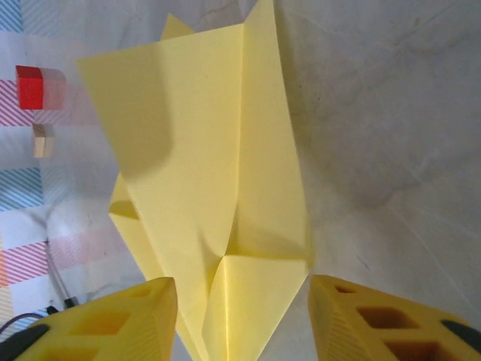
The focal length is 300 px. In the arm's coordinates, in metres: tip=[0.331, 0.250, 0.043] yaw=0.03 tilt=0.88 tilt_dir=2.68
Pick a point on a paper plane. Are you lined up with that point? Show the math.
Paper plane: pixel (203, 173)
Spot straight below the gripper: (296, 268)
Gap right in the picture: about -0.031 m
Gap up in the picture: about 0.036 m
Picture right, in the arm's axes = (cos(yaw), sin(yaw)) = (cos(0.03), sin(0.03)) = (1.000, 0.030)
Picture up, in the arm's axes = (-sin(yaw), cos(yaw)) = (-0.030, 1.000)
Move = gap right * picture right + gap up * picture up = -0.031 * (1.000, 0.030) + 0.036 * (-0.030, 1.000) = (-0.032, 0.035) m
Target = tip + move = (0.331, 0.250) + (-0.032, 0.035) = (0.299, 0.285) m
Distance to move = sqrt((-0.032)^2 + 0.035^2) = 0.047 m
Lined up (within 0.02 m)? 0.047 >= 0.02, so no
